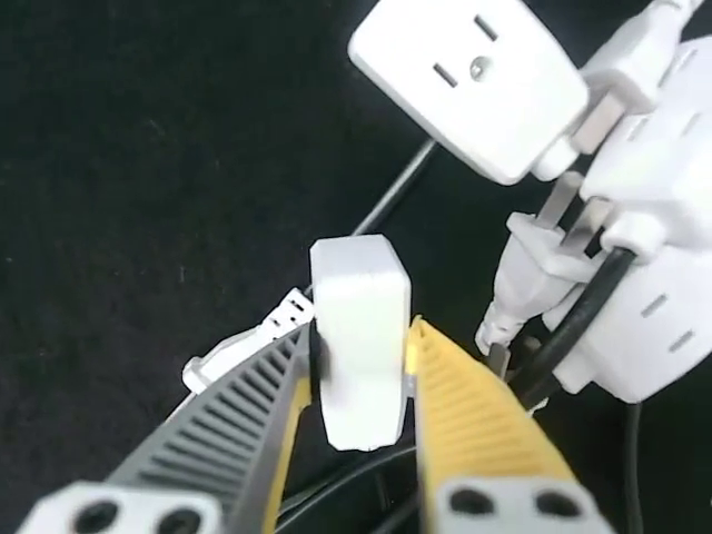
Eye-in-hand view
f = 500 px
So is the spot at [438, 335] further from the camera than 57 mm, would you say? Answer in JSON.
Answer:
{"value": true}
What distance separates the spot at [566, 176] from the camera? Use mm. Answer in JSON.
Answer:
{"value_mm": 117}
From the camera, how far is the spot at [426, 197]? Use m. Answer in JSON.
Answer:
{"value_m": 0.135}
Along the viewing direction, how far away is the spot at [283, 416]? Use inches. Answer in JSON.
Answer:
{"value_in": 3.9}
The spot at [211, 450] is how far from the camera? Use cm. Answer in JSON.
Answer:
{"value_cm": 8.7}
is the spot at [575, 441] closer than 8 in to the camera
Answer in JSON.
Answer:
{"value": true}
